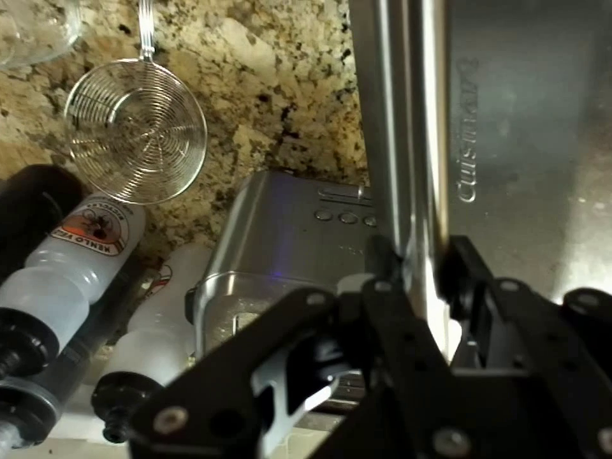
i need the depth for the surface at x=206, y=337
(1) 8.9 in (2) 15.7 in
2

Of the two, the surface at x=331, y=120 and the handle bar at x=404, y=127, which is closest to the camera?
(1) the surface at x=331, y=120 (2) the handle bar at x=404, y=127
2

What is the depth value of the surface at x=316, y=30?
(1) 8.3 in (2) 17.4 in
2

